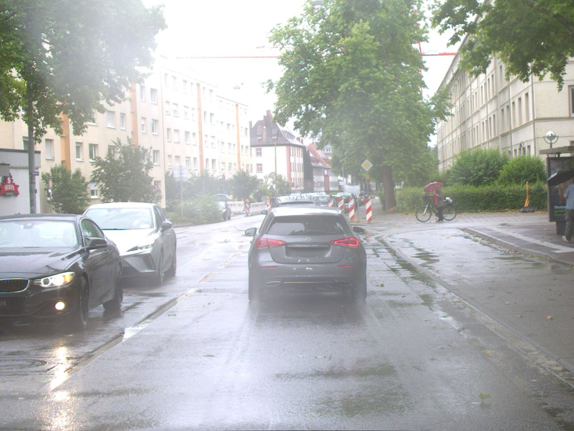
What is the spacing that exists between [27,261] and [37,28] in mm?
33185

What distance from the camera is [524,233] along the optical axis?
36489 millimetres

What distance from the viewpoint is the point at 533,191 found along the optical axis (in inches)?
2325

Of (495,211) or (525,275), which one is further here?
(495,211)

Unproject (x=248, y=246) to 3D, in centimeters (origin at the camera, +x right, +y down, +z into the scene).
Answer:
(-56, 43, 1752)

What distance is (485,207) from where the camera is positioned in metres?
61.8

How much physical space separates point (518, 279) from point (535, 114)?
2008 inches

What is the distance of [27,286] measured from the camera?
14.4 metres

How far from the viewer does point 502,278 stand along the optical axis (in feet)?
73.0

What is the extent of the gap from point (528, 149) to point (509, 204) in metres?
16.7

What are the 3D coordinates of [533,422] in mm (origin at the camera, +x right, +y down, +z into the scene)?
(1678, 1394, 8339)

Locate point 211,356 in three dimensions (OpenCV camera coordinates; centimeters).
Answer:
(-74, 137, 1209)

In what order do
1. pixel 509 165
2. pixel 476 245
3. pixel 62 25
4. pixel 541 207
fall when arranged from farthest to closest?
pixel 509 165
pixel 541 207
pixel 62 25
pixel 476 245

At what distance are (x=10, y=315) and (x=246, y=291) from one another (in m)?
4.24

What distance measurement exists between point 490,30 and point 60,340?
26.1 m

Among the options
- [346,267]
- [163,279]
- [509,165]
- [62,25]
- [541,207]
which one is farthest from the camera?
[509,165]

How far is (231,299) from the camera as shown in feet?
57.4

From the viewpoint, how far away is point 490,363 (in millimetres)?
11290

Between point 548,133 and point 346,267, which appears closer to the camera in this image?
point 346,267

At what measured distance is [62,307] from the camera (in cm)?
1438

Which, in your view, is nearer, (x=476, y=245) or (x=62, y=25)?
(x=476, y=245)

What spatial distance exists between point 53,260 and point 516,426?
7.42 meters

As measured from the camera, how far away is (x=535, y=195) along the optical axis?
59.0m
